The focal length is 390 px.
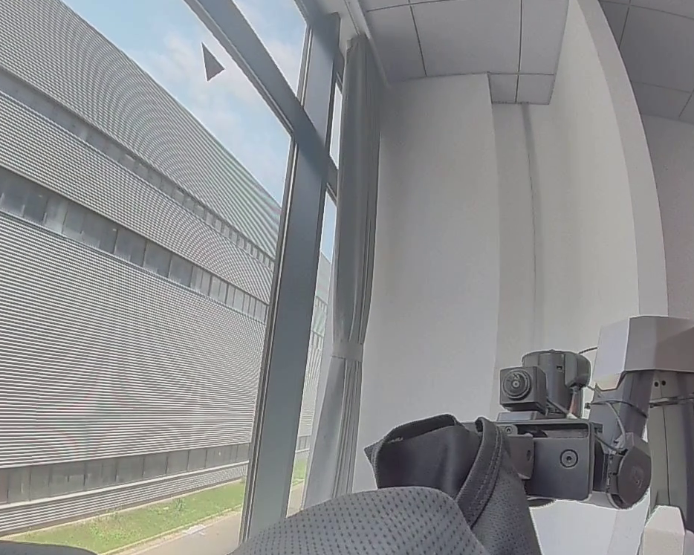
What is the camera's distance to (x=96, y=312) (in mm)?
774

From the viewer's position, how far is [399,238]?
89.59 inches

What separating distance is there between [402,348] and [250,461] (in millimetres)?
1010

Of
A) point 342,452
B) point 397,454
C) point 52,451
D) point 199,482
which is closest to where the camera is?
point 397,454

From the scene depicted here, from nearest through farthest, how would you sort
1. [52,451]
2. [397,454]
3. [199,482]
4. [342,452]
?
[397,454] → [52,451] → [199,482] → [342,452]

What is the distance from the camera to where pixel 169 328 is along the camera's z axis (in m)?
1.00

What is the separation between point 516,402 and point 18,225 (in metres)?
0.84

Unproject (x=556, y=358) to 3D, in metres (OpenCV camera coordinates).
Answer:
(0.165, 0.054, 0.289)

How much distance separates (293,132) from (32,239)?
1297mm

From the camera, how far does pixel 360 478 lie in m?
1.71

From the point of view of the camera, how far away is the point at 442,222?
2.26m

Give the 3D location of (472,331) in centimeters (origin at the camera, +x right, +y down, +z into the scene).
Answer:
(65.0, 25.5, 199.9)

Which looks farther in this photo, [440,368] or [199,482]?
[440,368]

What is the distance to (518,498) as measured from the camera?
0.16m

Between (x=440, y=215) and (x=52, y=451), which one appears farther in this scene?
(x=440, y=215)

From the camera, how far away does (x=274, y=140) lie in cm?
163.8

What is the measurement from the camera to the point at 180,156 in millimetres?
1075

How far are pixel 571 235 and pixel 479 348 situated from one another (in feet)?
2.98

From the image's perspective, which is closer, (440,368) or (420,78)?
(440,368)

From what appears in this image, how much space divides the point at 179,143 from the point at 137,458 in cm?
89.7

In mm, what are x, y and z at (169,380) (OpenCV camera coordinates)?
(-494, 272, 984)

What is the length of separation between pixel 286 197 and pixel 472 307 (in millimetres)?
1083

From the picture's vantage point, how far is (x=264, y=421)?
1416 millimetres
